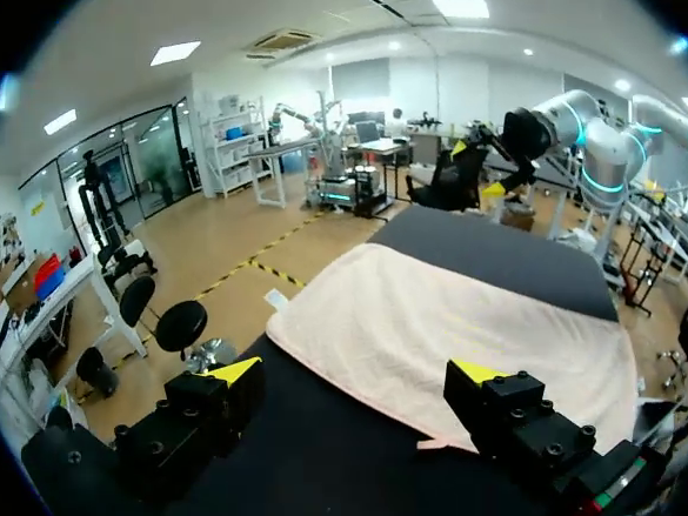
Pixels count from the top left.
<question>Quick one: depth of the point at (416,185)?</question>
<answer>6.3 feet.</answer>
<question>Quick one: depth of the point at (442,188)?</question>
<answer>5.2 feet.</answer>
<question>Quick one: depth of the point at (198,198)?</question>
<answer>11.7 feet.</answer>
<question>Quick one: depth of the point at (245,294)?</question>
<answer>5.1 feet.</answer>
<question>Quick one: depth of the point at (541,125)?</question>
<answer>0.9 feet.</answer>
